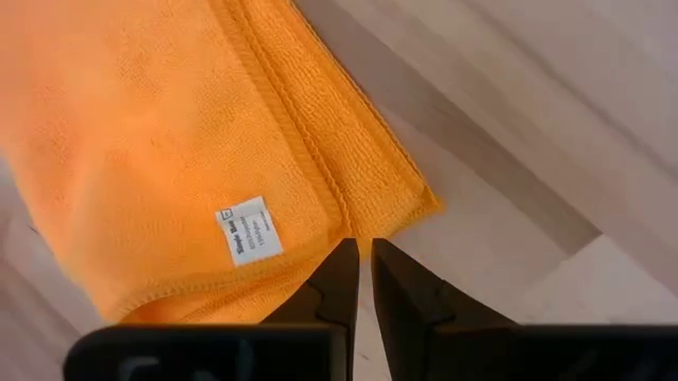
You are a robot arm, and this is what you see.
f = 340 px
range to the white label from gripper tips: 2.2 inches
